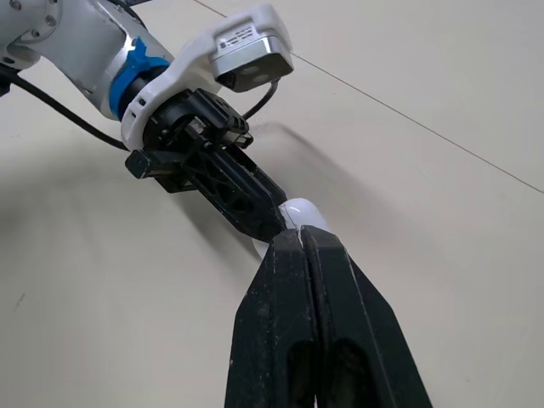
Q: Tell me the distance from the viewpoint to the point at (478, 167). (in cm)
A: Approximately 27 centimetres.
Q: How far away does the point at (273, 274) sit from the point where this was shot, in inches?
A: It's about 3 inches away.
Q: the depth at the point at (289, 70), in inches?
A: It's roughly 7 inches from the lens.
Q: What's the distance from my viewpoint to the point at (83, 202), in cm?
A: Looks like 28 centimetres.
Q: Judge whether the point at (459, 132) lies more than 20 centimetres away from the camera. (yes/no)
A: yes
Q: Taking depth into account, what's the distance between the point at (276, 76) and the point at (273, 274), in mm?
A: My estimate is 144 millimetres.
